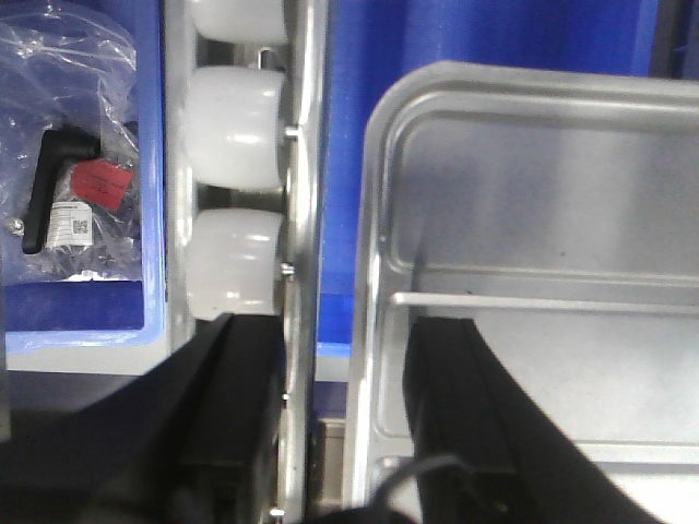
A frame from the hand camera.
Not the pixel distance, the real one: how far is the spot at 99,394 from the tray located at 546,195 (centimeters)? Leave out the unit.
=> 16.1
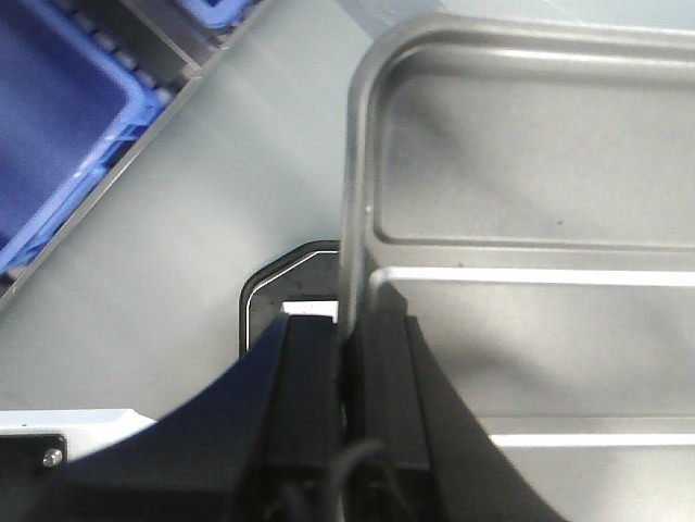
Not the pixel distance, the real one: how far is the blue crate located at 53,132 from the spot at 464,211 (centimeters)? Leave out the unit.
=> 76.9
